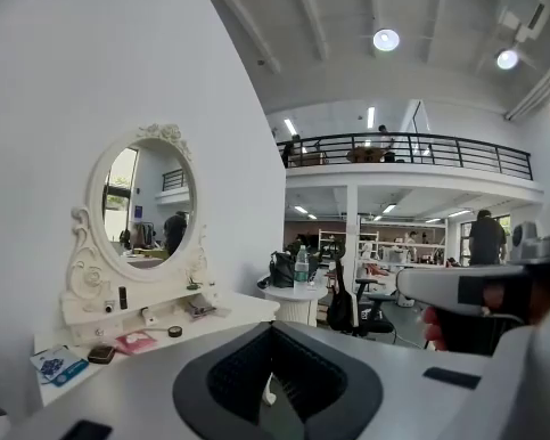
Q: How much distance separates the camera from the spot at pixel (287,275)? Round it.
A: Roughly 1.2 meters.
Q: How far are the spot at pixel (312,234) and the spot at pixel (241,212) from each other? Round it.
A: Roughly 5.1 meters.
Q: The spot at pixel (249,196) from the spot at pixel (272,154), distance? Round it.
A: Roughly 0.7 meters.
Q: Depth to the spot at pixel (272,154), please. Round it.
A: Roughly 1.9 meters.
